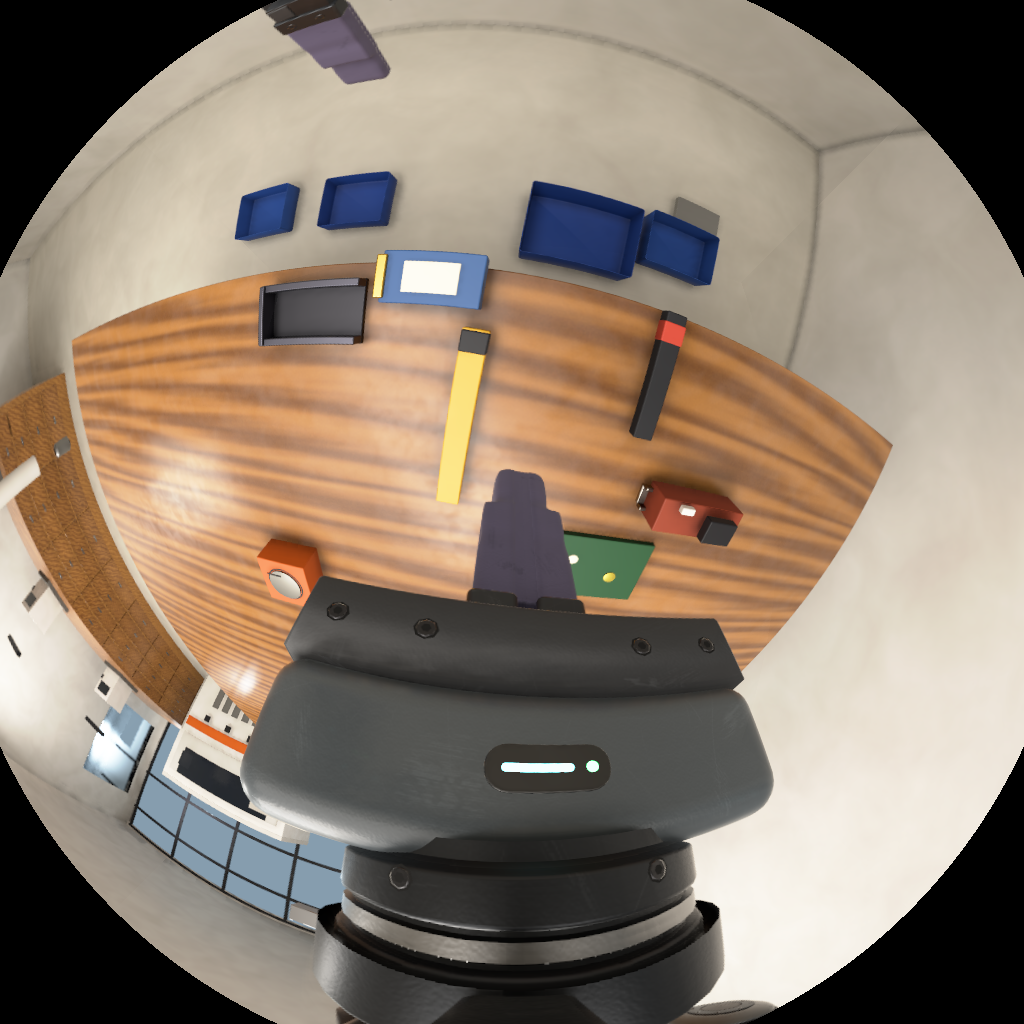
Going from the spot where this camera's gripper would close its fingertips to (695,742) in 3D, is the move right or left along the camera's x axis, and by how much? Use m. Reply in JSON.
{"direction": "right", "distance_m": 0.030}

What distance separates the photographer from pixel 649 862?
23mm

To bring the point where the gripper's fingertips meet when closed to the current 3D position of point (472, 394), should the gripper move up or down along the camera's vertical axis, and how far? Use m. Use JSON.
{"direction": "up", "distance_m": 0.124}

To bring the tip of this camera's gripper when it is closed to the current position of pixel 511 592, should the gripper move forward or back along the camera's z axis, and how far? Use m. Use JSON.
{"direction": "back", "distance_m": 0.070}

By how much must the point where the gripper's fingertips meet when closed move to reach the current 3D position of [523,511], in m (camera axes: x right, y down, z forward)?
(0.002, 0.006, -0.035)

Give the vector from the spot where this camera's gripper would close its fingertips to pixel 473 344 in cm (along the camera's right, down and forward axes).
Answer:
(-4.2, -17.1, 17.4)

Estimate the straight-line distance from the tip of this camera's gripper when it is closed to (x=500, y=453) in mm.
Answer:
277

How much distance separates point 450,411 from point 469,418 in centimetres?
2.3

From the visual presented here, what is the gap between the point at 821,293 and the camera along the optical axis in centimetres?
77.2

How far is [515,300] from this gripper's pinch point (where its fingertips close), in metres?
0.280

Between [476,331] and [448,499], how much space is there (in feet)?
0.692

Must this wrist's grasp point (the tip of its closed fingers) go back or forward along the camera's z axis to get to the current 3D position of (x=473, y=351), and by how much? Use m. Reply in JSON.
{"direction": "forward", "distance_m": 0.178}

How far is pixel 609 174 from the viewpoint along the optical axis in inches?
28.61

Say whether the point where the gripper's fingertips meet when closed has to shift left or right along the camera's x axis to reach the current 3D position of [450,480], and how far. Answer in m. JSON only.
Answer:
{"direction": "left", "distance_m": 0.078}

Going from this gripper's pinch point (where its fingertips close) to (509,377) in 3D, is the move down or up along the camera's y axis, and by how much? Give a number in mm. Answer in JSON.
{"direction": "up", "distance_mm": 149}

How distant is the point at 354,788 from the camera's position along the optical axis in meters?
0.031

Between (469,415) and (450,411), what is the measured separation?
22 mm

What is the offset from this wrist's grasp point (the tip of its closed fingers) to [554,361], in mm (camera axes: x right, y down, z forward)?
(47, -165, 206)

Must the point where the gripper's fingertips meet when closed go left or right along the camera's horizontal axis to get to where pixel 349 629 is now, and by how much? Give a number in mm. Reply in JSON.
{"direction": "left", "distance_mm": 31}

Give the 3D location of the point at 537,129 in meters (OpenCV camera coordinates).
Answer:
(0.089, -1.328, 0.629)
